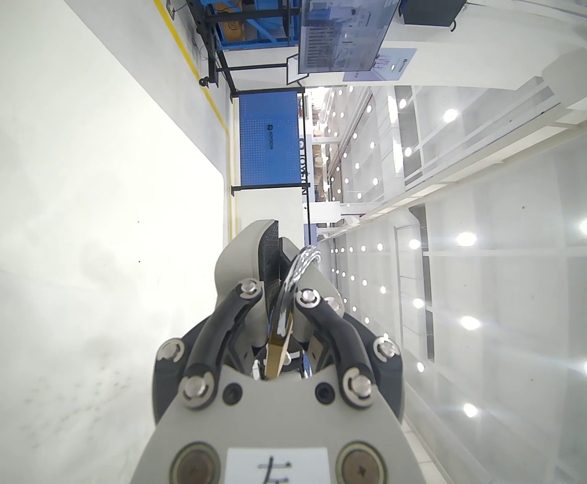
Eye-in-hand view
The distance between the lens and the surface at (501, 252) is 494.7 centimeters.
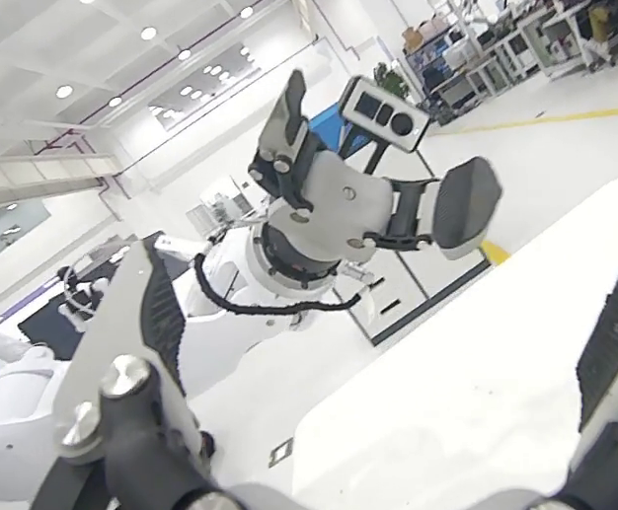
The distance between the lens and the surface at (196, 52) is 644.6 centimeters.
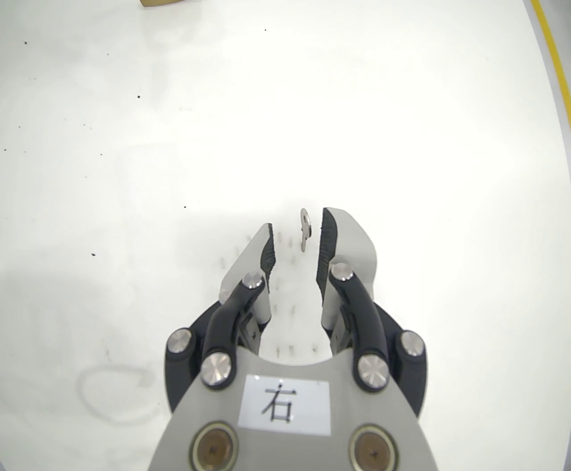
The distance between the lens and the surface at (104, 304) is 13.8 centimeters.
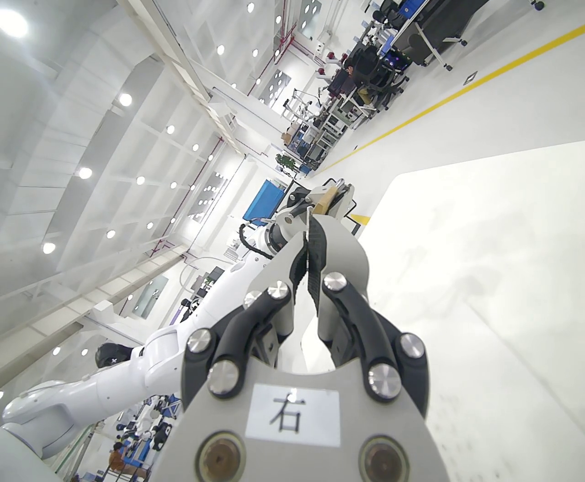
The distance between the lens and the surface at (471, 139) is 158.9 centimeters.
